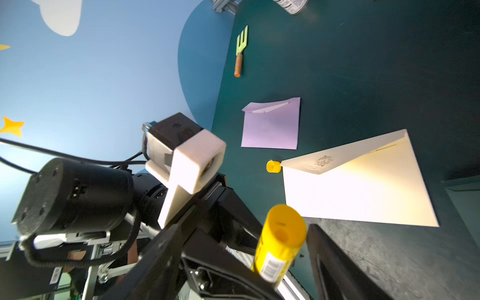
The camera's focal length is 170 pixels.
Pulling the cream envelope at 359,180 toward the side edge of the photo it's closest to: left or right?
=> Right
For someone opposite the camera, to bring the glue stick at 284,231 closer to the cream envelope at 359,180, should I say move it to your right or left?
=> Left
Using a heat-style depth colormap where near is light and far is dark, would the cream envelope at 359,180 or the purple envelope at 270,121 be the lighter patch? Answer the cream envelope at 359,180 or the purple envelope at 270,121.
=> The cream envelope
